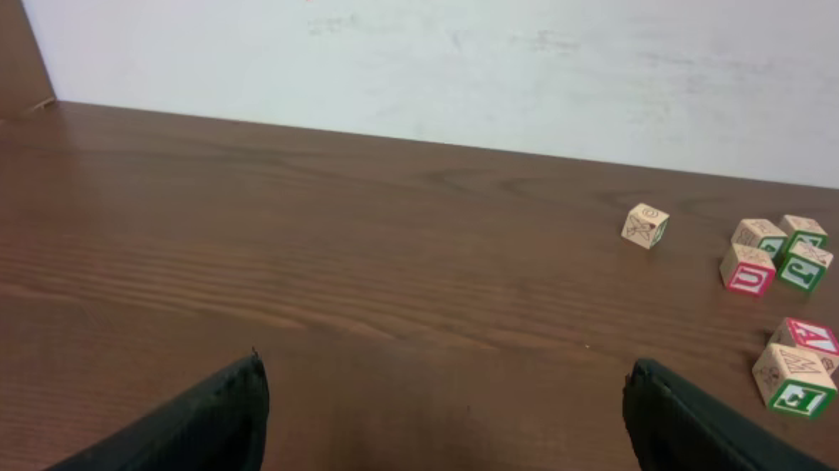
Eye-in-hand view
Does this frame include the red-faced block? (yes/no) yes
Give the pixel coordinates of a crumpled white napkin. no crumpled white napkin in view
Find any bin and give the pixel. no bin in this image
